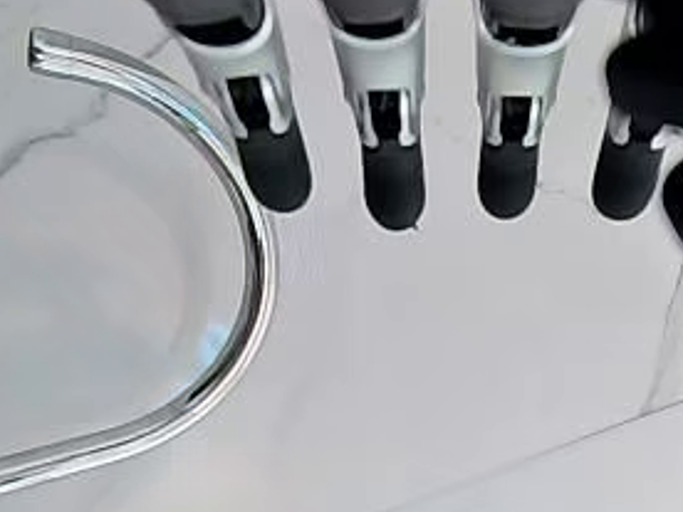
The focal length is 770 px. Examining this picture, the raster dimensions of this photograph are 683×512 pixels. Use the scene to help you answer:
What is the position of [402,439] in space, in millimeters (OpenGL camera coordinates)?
(45, -143, -592)

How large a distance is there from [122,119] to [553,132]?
12.82 inches

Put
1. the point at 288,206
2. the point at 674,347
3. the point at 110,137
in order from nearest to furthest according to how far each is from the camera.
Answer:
the point at 288,206 → the point at 110,137 → the point at 674,347

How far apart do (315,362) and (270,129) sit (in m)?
0.42

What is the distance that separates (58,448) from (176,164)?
7.76 inches

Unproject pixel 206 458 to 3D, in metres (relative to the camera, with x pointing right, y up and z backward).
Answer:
(-0.093, -0.141, -0.545)

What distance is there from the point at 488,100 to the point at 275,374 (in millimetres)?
436

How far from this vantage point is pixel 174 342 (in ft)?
1.78

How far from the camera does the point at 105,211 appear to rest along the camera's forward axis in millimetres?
532

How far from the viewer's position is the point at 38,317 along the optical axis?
20.36 inches

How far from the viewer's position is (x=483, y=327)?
617 millimetres

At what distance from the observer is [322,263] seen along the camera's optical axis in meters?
0.57

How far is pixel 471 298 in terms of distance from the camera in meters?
0.61

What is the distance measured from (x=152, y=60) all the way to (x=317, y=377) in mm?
232

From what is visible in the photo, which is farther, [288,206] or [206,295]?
[206,295]

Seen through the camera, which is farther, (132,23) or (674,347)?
(674,347)

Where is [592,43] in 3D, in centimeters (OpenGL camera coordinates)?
(21.2, 18.1, -65.5)

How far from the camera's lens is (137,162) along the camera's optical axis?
0.54 metres

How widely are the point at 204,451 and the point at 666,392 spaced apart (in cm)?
42.8

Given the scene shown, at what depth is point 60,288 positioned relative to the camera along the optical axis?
1.713ft

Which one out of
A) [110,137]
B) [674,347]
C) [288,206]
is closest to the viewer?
[288,206]

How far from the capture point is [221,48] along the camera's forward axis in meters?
0.14
